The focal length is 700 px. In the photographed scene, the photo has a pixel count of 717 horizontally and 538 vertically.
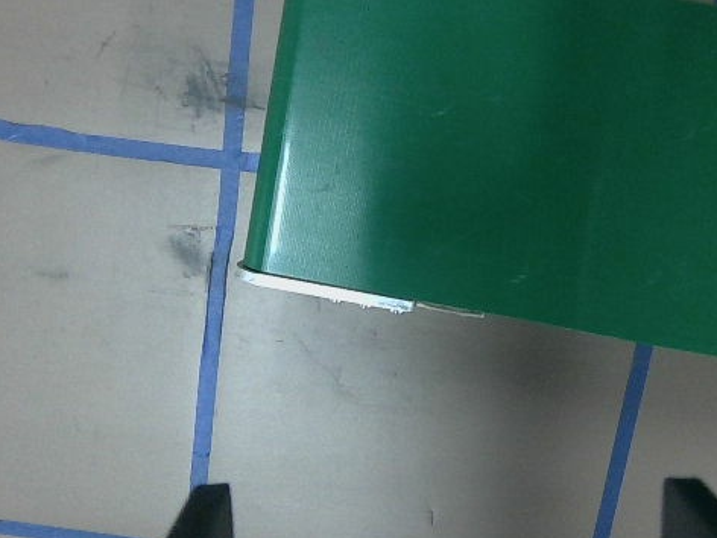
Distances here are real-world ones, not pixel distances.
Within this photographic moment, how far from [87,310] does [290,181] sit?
166 mm

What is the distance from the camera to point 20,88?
375 millimetres

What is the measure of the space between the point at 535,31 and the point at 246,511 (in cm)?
31.3

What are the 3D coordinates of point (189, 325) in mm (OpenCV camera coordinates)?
(-95, 32, 401)

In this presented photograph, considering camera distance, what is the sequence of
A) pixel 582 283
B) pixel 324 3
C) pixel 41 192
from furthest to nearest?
1. pixel 41 192
2. pixel 582 283
3. pixel 324 3

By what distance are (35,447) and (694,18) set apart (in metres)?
0.41

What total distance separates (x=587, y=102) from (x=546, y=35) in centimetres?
3.3

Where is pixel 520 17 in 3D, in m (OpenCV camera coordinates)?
(0.068, -0.106, 0.288)

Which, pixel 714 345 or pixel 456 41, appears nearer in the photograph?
pixel 456 41

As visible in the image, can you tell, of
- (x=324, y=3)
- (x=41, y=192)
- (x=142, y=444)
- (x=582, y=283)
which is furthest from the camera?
(x=142, y=444)

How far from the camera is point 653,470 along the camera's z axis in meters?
0.41

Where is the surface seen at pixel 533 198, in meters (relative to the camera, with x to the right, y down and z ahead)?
(0.077, -0.031, 0.305)

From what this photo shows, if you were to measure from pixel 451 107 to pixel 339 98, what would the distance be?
48 mm

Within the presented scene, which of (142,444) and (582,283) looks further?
(142,444)

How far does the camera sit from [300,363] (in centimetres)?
40.4

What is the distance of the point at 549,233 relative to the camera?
30.8 cm

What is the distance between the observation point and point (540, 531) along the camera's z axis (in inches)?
16.61

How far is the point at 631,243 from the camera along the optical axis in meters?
0.31

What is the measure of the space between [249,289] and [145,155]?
91mm

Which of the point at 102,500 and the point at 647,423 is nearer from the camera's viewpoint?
the point at 647,423

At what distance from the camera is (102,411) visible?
0.42 metres

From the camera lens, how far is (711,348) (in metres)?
0.32

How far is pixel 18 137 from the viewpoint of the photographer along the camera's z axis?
381 mm
